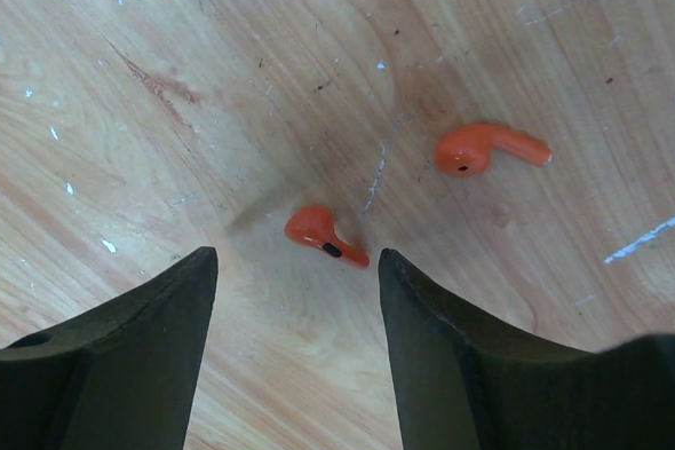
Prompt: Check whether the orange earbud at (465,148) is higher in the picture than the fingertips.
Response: yes

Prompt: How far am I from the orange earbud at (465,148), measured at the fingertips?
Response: 0.064 m

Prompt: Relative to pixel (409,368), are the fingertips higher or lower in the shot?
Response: higher

